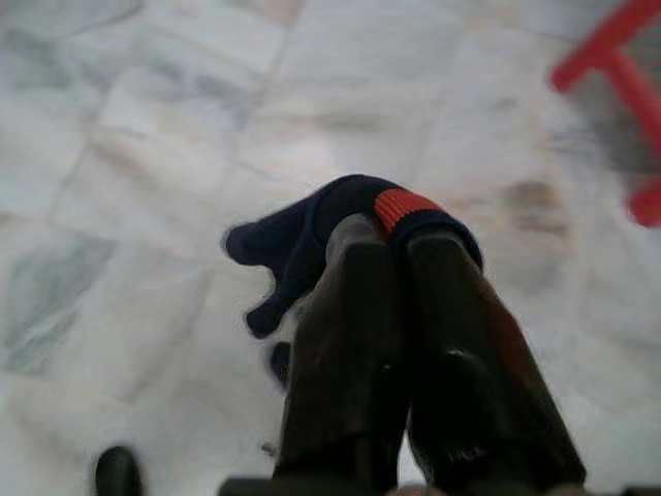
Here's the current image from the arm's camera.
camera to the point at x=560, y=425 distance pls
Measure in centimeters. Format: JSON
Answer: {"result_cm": 7.4}
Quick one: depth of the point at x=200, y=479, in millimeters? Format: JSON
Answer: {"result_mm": 619}
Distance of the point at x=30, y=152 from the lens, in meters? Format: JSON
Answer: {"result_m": 0.771}
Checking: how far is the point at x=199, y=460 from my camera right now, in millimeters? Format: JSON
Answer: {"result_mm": 627}
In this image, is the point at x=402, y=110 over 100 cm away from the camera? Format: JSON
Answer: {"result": false}
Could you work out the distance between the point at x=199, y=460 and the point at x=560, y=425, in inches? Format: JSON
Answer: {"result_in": 26.5}
